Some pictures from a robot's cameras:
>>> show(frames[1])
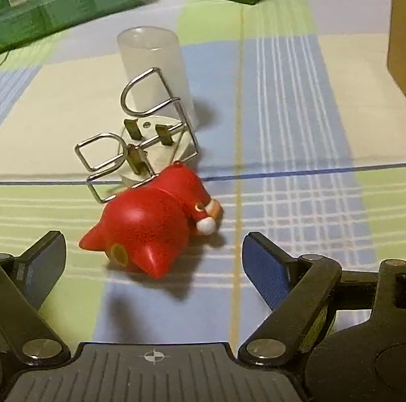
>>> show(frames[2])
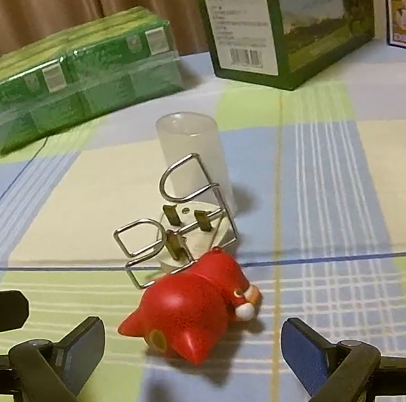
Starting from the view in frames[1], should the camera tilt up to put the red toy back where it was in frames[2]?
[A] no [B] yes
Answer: B
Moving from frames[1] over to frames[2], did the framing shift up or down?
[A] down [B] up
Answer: B
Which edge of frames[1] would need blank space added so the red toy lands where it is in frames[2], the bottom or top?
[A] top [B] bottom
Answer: A
